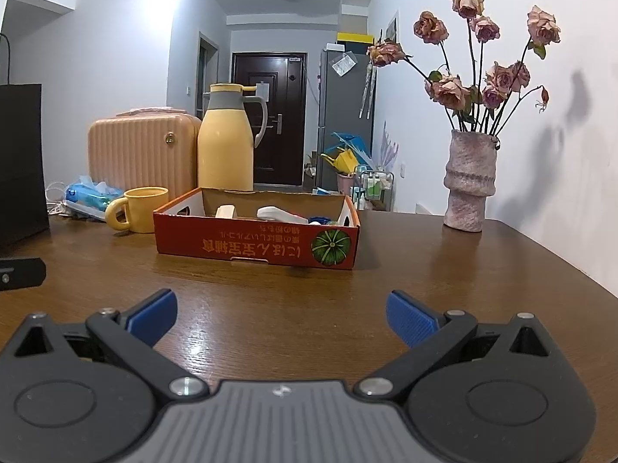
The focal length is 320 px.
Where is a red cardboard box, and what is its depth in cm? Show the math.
Position in the image: (186, 227)
Edge pixels: (154, 220), (358, 233)
Size in the image = √((358 - 154)² + (233 - 220)²) = 204 px
Real size ≈ 32.1 cm
Distance = focal length × real size / size in the image = 320 × 32.1 / 204 = 50.4 cm
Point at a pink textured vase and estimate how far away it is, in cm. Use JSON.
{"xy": [470, 170], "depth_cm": 64.8}
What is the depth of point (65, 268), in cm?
42.4
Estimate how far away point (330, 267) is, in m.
0.48
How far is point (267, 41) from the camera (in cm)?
450.1
